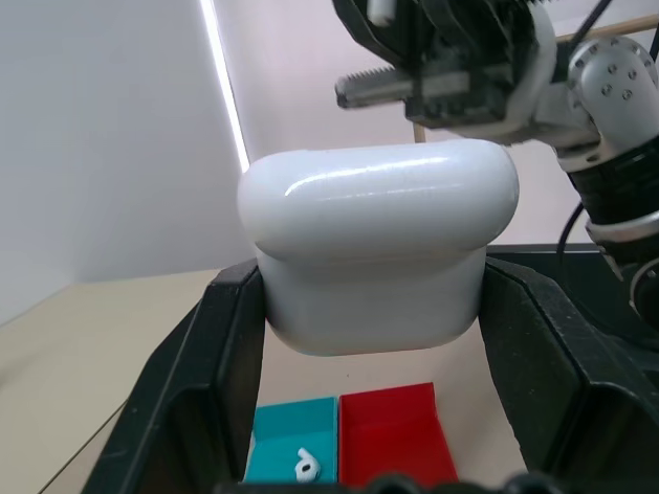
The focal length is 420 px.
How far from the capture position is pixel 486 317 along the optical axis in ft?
0.296

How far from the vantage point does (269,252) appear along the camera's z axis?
7.8 cm

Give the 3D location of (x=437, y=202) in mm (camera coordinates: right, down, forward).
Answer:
(19, -8, 72)

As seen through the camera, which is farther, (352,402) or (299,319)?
(352,402)

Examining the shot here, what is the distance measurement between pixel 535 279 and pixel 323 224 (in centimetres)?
4.2

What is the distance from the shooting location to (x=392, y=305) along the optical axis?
8.8 centimetres

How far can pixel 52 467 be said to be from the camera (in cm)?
33.1

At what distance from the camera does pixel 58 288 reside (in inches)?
30.67

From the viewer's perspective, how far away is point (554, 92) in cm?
21.2

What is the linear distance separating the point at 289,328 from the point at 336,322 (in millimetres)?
11

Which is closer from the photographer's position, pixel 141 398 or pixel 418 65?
pixel 141 398

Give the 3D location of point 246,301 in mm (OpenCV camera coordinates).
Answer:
(-16, 11, 79)

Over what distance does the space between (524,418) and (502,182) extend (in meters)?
0.042

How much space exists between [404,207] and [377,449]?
26.4 centimetres

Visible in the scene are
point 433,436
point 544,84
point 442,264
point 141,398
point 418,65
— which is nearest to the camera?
point 141,398

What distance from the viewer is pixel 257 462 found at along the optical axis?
0.967 feet

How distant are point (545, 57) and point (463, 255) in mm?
153

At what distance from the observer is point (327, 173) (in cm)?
7.4

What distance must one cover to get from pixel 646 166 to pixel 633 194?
0.018 meters

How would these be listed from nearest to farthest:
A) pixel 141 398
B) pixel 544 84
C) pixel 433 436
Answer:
pixel 141 398, pixel 544 84, pixel 433 436

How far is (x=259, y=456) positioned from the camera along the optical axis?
0.298 metres

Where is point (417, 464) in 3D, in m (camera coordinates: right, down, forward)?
(0.058, 0.144, 0.270)

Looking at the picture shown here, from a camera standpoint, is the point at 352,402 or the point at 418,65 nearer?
the point at 418,65
